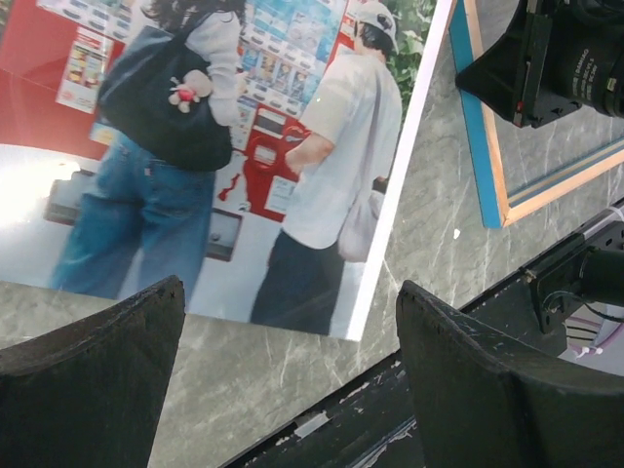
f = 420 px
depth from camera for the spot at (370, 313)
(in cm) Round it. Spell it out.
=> thirty-six centimetres
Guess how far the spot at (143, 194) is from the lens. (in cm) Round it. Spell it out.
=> twenty-five centimetres
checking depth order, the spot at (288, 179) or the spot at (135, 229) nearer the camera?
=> the spot at (135, 229)
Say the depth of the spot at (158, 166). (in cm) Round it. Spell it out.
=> twenty-five centimetres
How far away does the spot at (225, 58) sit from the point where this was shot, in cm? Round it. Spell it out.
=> twenty-six centimetres
